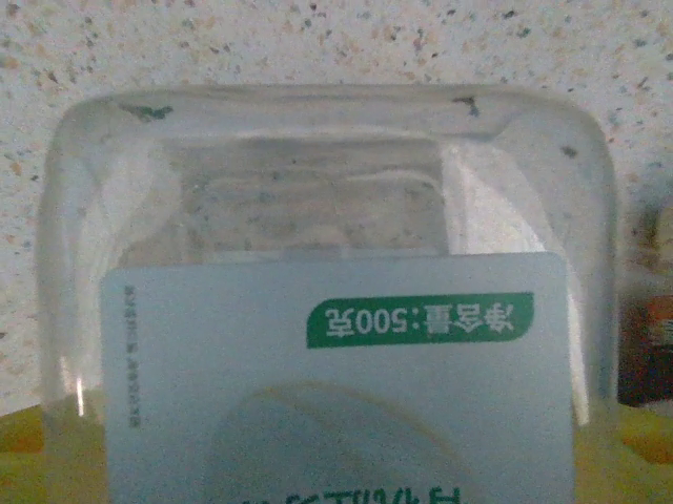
[request] What's the as-the-crow-flies distance from the white label at (337, 348) to the surface at (15, 278)? Reply in plain English.
[reply] Looks like 10cm.
[request] What's the as-the-crow-flies distance from the surface at (455, 329) to the surface at (49, 189)? Reply in plain English.
[reply] Looks like 11cm.
[request] What's the as-the-crow-flies distance from the surface at (60, 169) to the surface at (312, 66)? Reply in plain English.
[reply] Looks like 7cm.
[request] What's the as-the-crow-flies distance from the surface at (58, 424) to the surface at (651, 104)? Reply in plain English.
[reply] Looks like 17cm.
[request] What is the depth value of the white label at (337, 348)? Reply in plain English.
[reply] 5cm or so.
[request] Would the surface at (49, 189) be more than 18cm from the camera in this shot? (yes/no)
[reply] no
[request] Could you estimate how far the surface at (58, 424) is from the camera? Reply in plain English.
[reply] The camera is 7cm from the surface at (58, 424).
